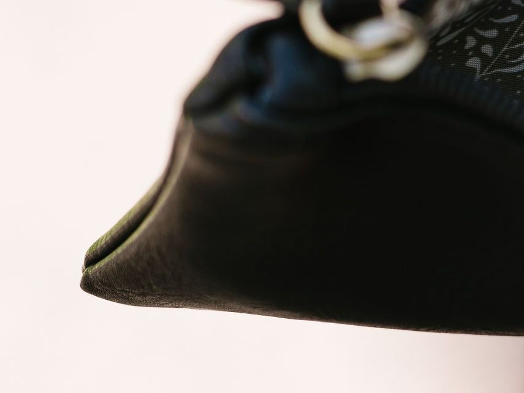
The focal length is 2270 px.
Question: How much distance separates the camera from point (502, 156)?
Answer: 31.5cm.

Question: From where this photo was taken, how far away is the gold o-ring hardware?
Answer: 30.0cm.

Question: Estimate the camera's range to point (217, 206).
Answer: 30.8cm.

Question: Could you estimate how far point (440, 306) is from the camera?
Answer: 33.9cm.

